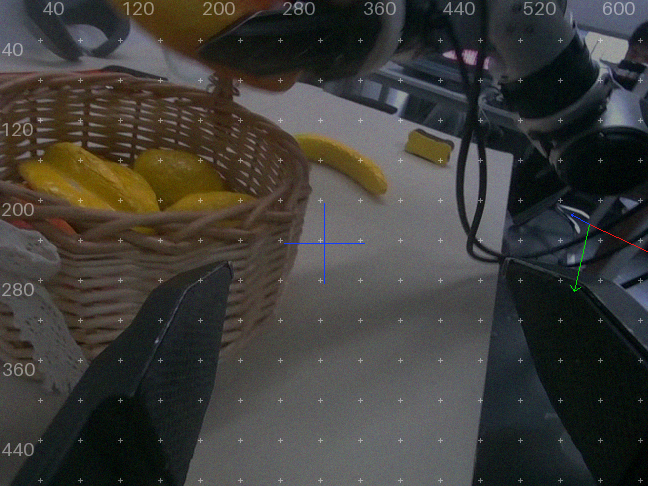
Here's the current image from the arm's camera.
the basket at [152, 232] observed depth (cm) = 15.3
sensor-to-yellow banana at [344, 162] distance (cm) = 49.9
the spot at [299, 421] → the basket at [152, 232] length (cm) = 13.0
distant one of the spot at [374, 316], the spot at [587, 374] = spot at [374, 316]
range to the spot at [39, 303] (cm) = 15.6
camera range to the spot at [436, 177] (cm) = 58.0
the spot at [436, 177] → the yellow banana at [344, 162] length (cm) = 16.1
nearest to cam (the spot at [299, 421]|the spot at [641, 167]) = spot at [299, 421]
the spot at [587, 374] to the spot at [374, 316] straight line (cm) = 23.3
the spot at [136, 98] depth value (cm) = 29.0
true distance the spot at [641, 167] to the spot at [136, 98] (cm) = 36.8
